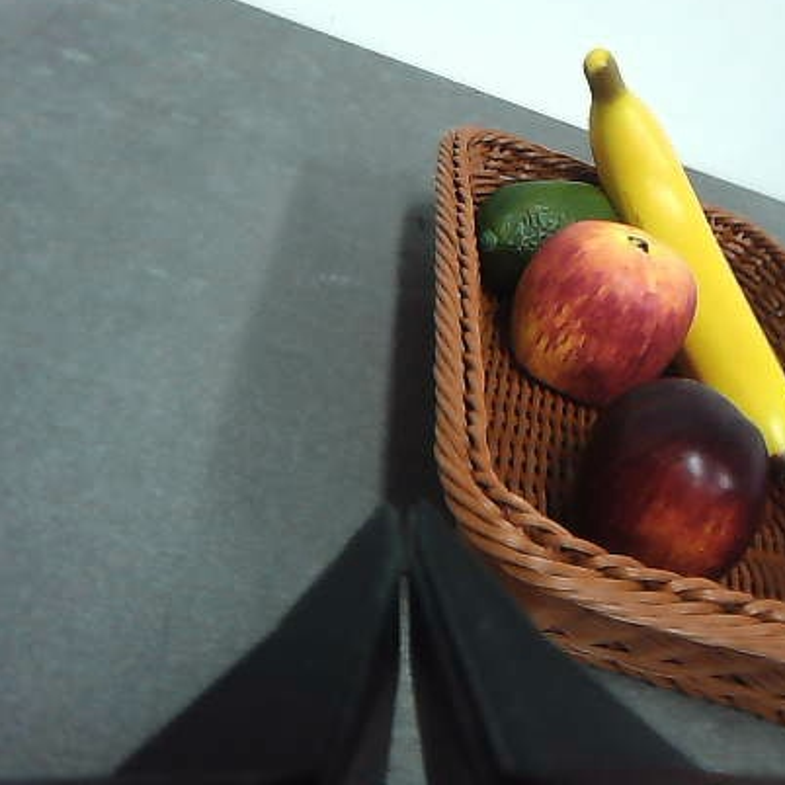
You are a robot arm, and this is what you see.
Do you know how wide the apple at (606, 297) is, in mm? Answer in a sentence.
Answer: The real width of the apple at (606, 297) is roughly 67 millimeters.
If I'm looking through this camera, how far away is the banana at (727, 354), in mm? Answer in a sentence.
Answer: The depth of the banana at (727, 354) is 374 millimeters.
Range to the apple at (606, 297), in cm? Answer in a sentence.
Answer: From the viewpoint of this photo, the apple at (606, 297) is 33.2 centimeters away.
